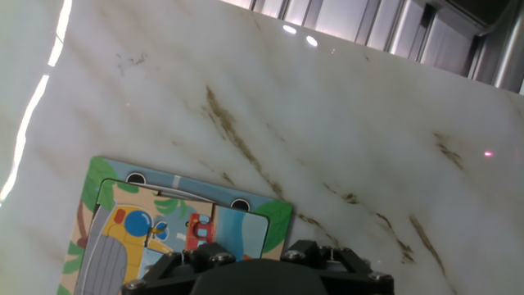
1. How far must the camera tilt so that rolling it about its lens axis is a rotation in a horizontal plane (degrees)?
1°
